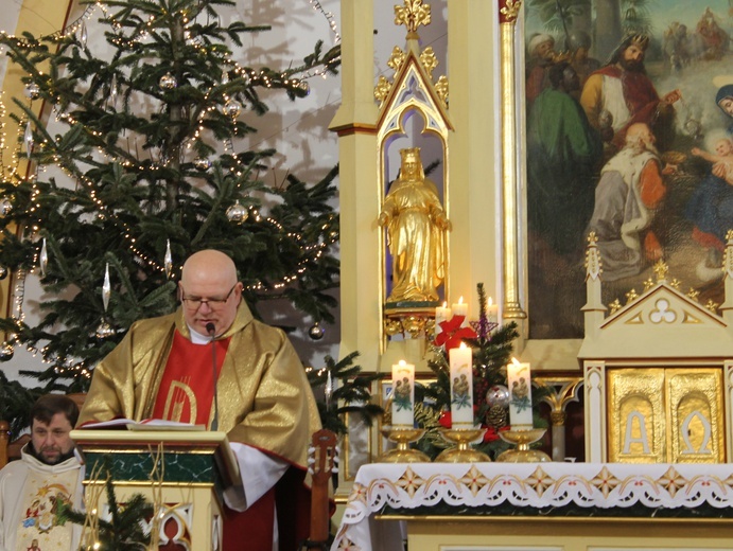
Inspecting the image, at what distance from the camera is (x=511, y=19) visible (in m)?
13.4

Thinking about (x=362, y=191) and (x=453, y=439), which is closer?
(x=453, y=439)

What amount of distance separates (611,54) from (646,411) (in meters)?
2.69

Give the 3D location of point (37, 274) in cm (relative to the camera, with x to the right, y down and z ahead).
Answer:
(-227, 0, 1569)

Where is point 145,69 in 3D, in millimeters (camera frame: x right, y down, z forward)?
(-1346, -1258, 13883)

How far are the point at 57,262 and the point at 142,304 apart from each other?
2.19 feet

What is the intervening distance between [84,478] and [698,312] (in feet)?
14.5

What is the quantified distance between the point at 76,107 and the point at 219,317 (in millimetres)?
6789

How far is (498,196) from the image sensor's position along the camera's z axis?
13.1 metres

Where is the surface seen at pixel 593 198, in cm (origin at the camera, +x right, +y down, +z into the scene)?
(131, -44, 1309)

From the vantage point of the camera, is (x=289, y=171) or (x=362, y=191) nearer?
(x=362, y=191)

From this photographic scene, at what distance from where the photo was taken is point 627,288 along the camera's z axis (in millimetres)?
12819

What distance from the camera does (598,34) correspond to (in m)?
13.3

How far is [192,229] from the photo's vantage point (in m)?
14.0

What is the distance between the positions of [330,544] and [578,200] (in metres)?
3.83

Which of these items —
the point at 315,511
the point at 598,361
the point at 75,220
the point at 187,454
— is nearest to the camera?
the point at 187,454

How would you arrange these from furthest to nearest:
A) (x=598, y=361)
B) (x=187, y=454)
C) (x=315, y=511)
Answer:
(x=598, y=361)
(x=315, y=511)
(x=187, y=454)

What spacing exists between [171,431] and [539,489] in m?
1.29

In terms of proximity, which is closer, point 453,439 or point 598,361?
point 453,439

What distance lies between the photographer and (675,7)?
1319 cm

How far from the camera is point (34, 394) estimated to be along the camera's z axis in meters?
13.4

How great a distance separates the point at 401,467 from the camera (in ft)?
26.5

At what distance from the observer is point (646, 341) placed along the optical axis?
1146 cm
